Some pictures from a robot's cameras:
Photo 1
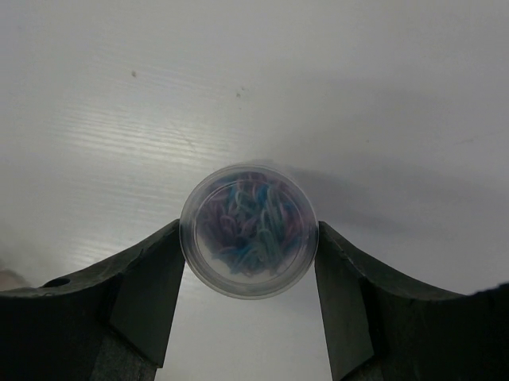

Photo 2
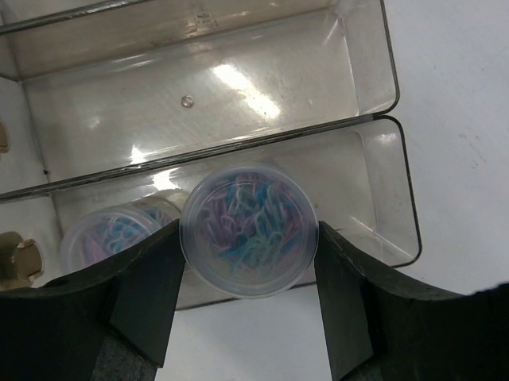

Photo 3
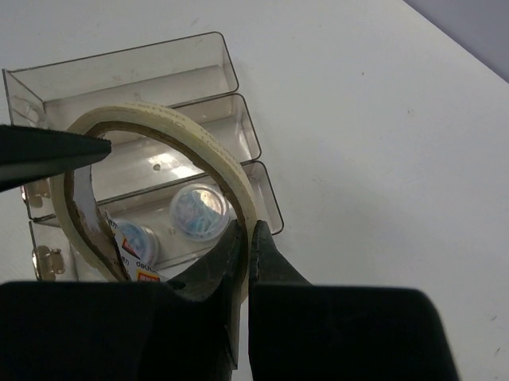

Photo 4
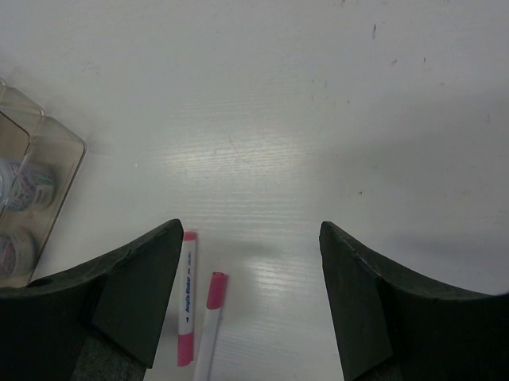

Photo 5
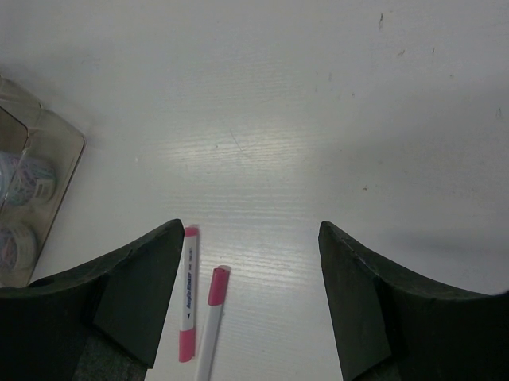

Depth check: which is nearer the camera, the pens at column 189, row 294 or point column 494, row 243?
Between point column 494, row 243 and the pens at column 189, row 294, the nearer to the camera turns out to be point column 494, row 243.
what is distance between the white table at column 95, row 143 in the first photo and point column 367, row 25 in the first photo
Going straight from the white table at column 95, row 143 in the first photo to point column 367, row 25 in the first photo covers 22.2 centimetres.
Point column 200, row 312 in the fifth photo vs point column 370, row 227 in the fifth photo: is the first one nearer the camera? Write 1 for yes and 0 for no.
0
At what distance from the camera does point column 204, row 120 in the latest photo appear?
Point column 204, row 120 in the latest photo lies at roughly 27.7 centimetres from the camera.
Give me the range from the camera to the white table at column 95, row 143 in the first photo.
Seen from the camera, the white table at column 95, row 143 in the first photo lies at a depth of 23.6 centimetres.
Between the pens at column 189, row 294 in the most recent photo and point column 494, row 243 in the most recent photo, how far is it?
A straight line from point column 494, row 243 in the most recent photo to the pens at column 189, row 294 in the most recent photo would be 24.1 centimetres long.
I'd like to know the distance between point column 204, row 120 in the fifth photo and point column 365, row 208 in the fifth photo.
A straight line from point column 204, row 120 in the fifth photo to point column 365, row 208 in the fifth photo would be 15.5 centimetres long.
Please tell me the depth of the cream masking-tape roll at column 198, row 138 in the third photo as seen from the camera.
The range from the camera to the cream masking-tape roll at column 198, row 138 in the third photo is 10.9 centimetres.
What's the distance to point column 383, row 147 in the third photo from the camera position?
Along the camera's viewing axis, point column 383, row 147 in the third photo is 40.4 centimetres out.
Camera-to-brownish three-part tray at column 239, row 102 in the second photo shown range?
The distance from the camera to the brownish three-part tray at column 239, row 102 in the second photo shown is 20.9 centimetres.
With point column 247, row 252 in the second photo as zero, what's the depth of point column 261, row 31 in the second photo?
Measured from the camera, point column 261, row 31 in the second photo sits behind point column 247, row 252 in the second photo by 6.7 centimetres.
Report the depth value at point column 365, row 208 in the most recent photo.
The z-distance from the camera to point column 365, row 208 in the most recent photo is 23.1 centimetres.
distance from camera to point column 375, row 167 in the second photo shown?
Point column 375, row 167 in the second photo shown has a depth from the camera of 21.3 centimetres.
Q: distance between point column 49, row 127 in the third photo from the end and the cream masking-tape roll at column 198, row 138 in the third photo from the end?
distance from point column 49, row 127 in the third photo from the end to the cream masking-tape roll at column 198, row 138 in the third photo from the end is roughly 33.9 centimetres
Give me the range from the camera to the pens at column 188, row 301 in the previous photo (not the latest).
The pens at column 188, row 301 in the previous photo (not the latest) has a depth from the camera of 28.6 centimetres.
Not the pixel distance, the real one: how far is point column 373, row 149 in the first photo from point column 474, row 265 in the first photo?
The distance from point column 373, row 149 in the first photo to point column 474, row 265 in the first photo is 12.4 centimetres.
